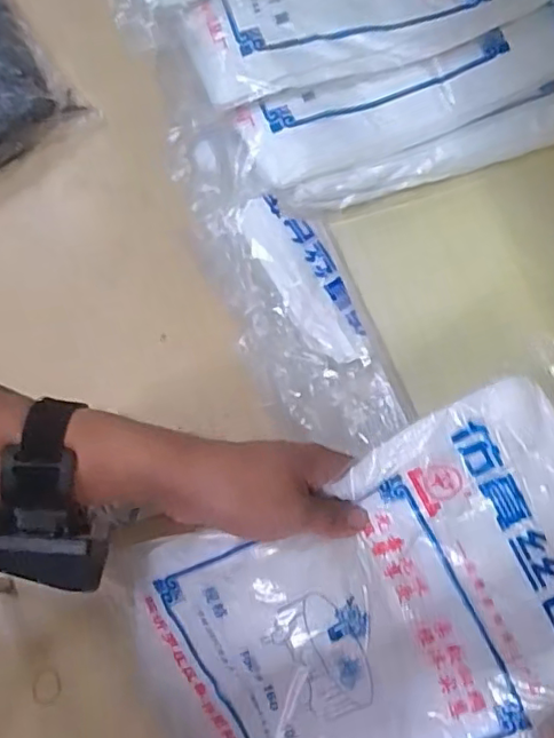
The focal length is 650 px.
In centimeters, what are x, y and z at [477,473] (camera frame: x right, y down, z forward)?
(12.5, 6.6, 38.3)

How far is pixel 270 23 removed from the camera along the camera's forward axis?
1.564ft

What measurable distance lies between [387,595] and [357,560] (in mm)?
31

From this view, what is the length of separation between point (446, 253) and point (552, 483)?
19.7cm

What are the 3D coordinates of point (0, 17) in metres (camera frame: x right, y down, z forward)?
(-0.406, -0.516, 1.092)

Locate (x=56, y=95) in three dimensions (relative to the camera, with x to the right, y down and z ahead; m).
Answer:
(-0.321, -0.398, 1.063)

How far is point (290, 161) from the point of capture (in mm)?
466

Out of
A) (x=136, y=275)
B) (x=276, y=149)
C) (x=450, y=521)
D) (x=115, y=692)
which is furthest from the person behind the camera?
(x=136, y=275)

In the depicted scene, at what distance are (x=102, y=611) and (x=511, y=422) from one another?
28.33 inches

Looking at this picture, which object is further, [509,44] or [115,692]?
[115,692]

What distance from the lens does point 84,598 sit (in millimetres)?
903

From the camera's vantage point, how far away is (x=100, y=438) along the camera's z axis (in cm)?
35.9

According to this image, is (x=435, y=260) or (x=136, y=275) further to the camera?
(x=136, y=275)

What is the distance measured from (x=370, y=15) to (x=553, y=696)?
472 mm

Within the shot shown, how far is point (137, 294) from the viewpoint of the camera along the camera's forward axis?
99.5cm

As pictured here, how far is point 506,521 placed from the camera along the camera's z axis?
38.3 centimetres

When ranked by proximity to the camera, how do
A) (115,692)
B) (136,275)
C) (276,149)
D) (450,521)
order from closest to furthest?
(450,521) → (276,149) → (115,692) → (136,275)

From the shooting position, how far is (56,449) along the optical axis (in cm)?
34.6

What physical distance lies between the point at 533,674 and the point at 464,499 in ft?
0.37

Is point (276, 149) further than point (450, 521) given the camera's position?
Yes

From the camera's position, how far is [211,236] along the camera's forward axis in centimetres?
71.6

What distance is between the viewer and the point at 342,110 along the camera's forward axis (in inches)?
18.81

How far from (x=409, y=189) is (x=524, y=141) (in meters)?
0.10
